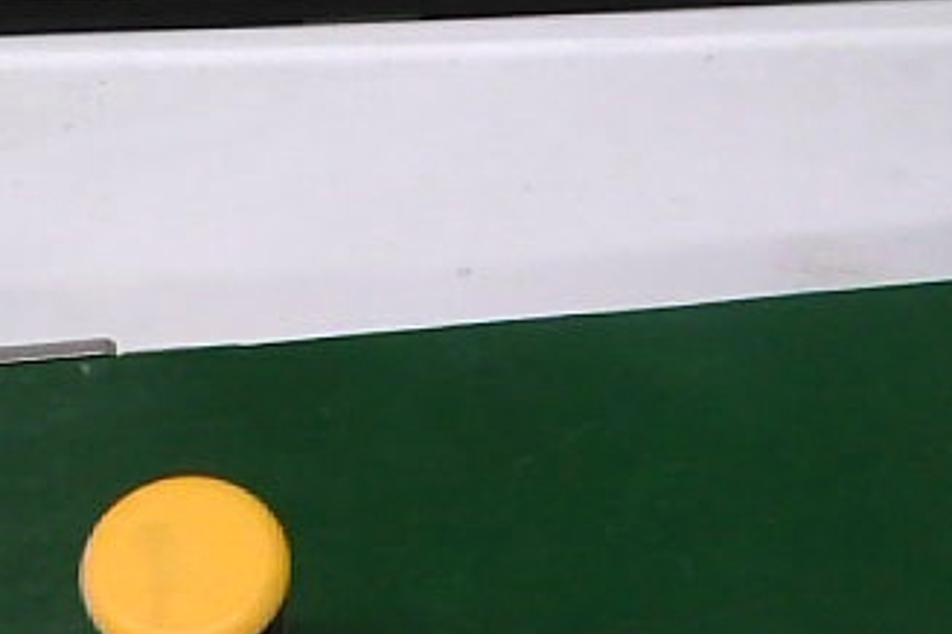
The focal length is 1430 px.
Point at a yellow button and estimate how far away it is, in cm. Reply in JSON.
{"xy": [184, 574], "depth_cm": 27.5}
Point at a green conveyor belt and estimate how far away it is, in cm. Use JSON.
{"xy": [869, 559], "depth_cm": 36.1}
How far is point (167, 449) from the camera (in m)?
0.365
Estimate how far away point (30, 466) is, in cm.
36.0
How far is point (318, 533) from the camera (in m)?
0.356
